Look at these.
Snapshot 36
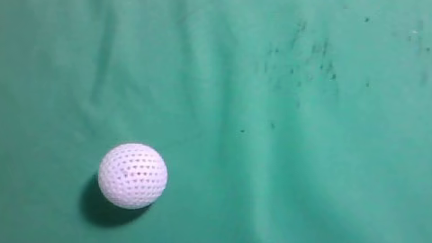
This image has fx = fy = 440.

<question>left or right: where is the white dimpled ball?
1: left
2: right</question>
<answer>1</answer>
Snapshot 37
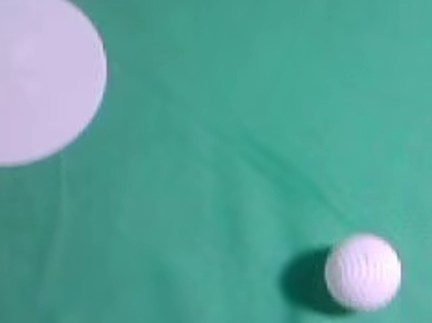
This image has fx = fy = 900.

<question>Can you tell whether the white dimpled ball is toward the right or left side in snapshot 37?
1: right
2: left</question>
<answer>1</answer>
